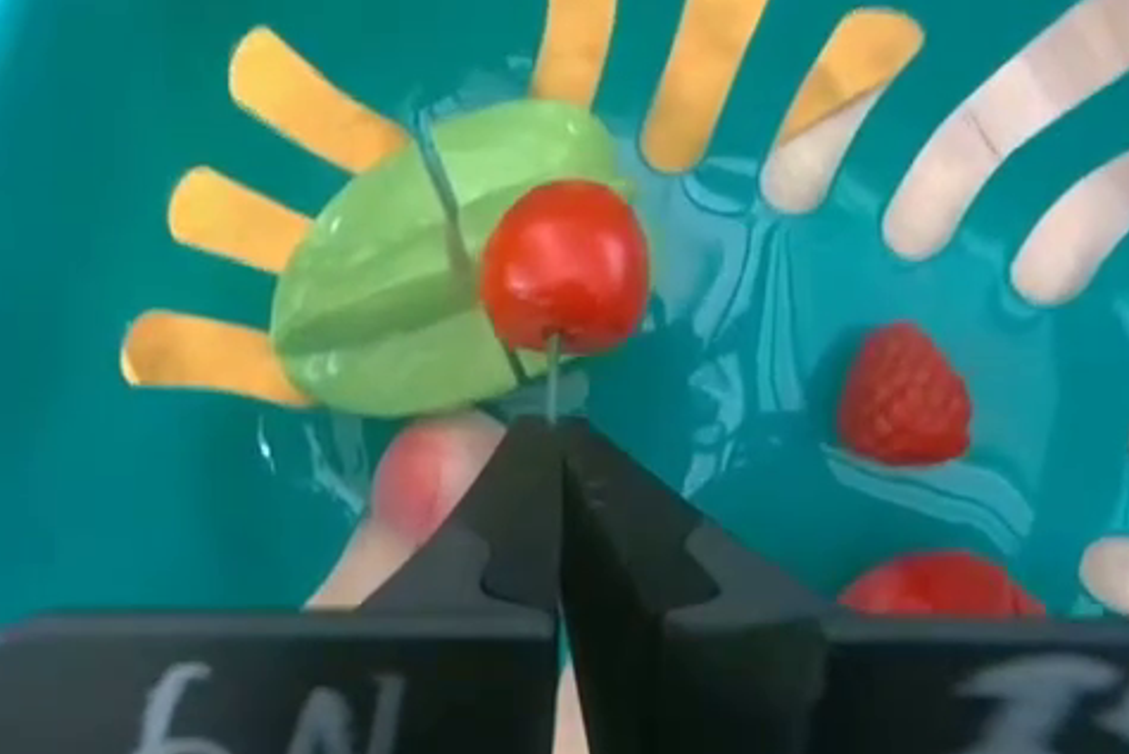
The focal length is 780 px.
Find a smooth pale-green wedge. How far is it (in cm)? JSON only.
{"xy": [410, 288], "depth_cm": 13.9}
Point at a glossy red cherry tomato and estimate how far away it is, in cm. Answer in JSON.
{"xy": [564, 269], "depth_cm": 10.9}
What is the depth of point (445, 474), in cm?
15.0
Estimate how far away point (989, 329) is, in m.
0.153
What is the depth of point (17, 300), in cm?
10.9
